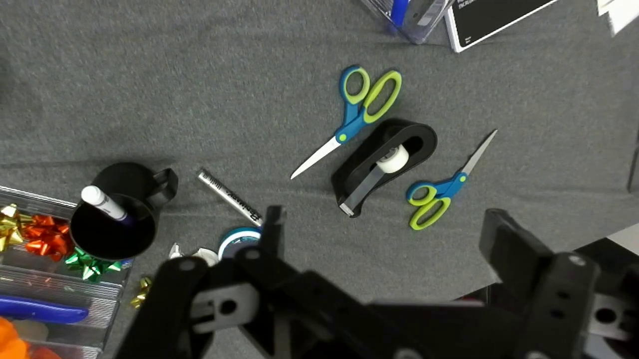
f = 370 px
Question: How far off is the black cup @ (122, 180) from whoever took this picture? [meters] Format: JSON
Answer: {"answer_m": 0.401}

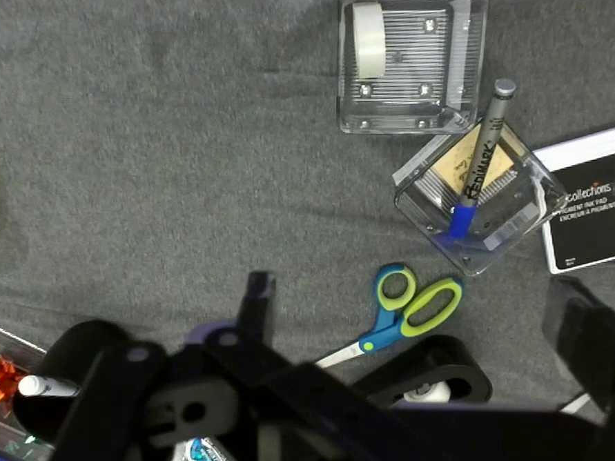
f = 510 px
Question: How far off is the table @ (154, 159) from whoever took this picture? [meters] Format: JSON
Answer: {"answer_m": 0.479}

